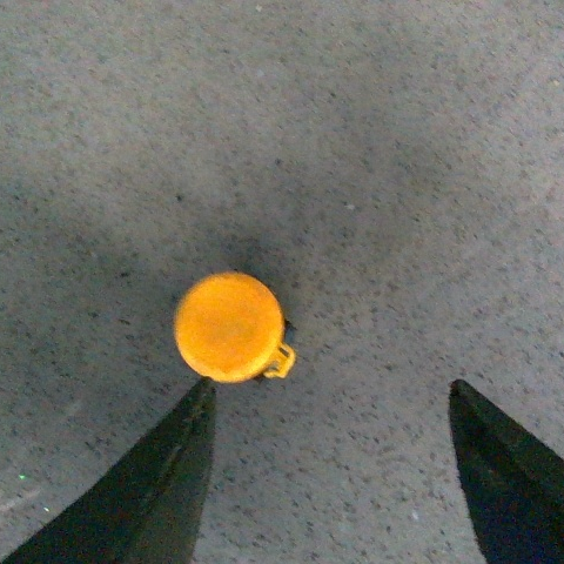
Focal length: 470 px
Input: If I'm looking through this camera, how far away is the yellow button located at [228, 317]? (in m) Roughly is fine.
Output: 0.16m.
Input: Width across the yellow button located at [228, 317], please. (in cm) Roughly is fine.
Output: Somewhere near 4cm.
